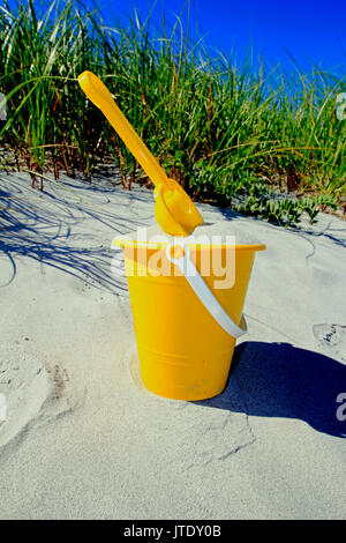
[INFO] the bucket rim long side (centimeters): 16.4
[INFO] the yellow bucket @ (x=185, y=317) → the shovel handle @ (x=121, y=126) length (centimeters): 21.8
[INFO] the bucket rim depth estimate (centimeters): 51.6
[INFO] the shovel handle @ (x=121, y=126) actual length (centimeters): 14.6
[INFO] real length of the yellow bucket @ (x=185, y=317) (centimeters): 18.5
